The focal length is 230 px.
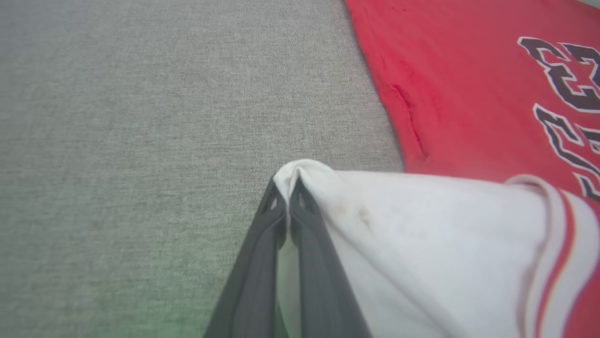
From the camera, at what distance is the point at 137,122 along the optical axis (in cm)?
11.8

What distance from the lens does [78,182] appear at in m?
0.101

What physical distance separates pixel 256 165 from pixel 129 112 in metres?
0.077

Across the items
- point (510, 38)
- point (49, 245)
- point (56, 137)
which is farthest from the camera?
point (510, 38)

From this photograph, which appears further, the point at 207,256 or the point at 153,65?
the point at 153,65

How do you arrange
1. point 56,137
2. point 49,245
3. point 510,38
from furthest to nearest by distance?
point 510,38, point 56,137, point 49,245

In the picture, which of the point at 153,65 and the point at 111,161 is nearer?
the point at 111,161

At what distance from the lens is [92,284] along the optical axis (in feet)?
0.276

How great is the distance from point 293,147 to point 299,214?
0.047 metres

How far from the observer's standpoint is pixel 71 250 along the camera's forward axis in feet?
0.291

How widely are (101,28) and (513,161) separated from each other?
27.9cm

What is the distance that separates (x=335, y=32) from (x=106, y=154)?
16.2 centimetres

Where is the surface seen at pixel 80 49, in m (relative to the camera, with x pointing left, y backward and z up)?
(0.146, -0.146, 0.075)

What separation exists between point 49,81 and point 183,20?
93mm

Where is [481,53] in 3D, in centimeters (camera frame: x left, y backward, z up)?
(-13.8, -16.7, 8.1)

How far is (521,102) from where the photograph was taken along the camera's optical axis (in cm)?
14.3

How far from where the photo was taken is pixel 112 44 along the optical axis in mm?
149

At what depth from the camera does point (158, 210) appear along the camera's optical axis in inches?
3.86

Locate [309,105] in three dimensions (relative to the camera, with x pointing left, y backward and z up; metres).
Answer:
(-0.006, -0.130, 0.031)

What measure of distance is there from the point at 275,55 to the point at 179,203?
107 millimetres

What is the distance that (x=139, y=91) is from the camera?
128 millimetres

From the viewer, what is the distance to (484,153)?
12.2 cm
